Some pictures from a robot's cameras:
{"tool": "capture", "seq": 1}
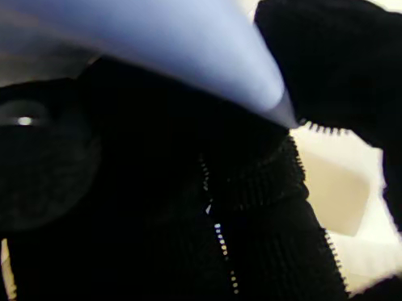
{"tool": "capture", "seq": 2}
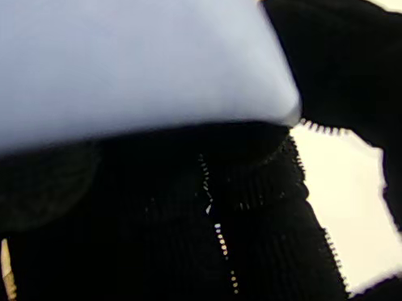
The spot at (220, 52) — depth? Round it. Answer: 7 cm.
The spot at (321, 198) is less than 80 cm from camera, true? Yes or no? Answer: Yes.
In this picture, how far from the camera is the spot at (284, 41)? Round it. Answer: 8 cm.
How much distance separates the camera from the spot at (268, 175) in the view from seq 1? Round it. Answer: 10 cm.
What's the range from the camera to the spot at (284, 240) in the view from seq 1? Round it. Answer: 10 cm.
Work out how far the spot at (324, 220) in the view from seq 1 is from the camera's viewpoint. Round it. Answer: 42 cm.
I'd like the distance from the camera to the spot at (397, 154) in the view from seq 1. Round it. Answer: 7 cm.
